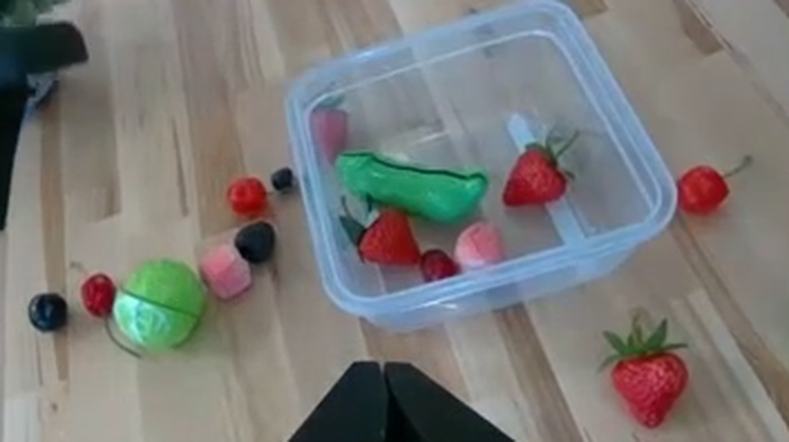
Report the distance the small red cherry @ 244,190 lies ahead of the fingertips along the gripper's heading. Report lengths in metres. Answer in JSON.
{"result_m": 0.351}
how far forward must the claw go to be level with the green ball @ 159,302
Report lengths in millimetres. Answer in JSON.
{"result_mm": 278}
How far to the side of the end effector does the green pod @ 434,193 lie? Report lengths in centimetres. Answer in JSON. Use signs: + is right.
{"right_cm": 4.9}
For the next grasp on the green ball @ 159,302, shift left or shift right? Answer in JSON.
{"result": "left"}
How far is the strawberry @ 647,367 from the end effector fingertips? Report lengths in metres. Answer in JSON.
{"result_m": 0.260}
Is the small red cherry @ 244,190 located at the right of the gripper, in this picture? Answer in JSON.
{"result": false}
